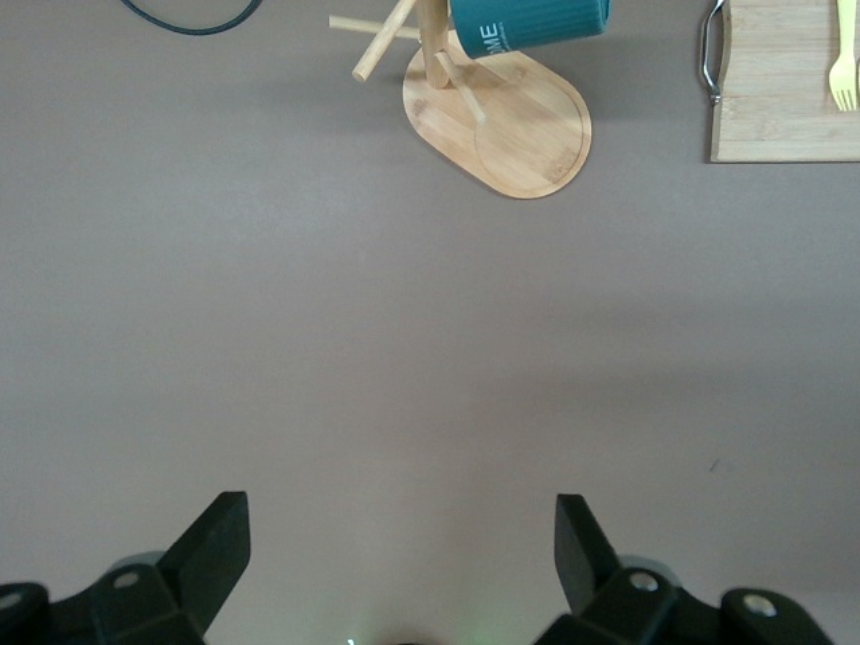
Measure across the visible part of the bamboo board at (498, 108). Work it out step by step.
Actual size ≈ 13.5 cm
Endpoints: (462, 168), (530, 59)
Size in the image = √((530 - 462)² + (168 - 59)²) = 128 px
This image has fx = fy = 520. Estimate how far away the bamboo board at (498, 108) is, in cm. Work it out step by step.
Depth = focal length · actual size / size in the image = 520 · 13.5 / 128 = 54.8 cm
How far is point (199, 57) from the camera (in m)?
0.578
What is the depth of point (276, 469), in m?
0.651
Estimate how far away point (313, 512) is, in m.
0.659
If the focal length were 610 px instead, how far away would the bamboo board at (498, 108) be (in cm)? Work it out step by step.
Depth = focal length · actual size / size in the image = 610 · 13.5 / 128 = 64.3 cm
